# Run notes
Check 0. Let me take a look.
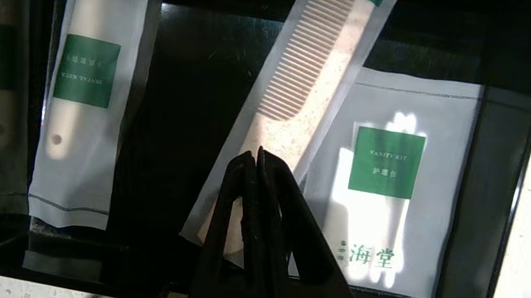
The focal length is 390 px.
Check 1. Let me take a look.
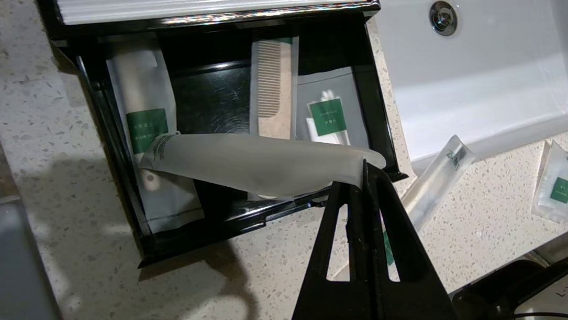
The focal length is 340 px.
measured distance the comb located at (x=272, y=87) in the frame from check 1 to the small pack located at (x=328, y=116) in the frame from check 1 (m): 0.05
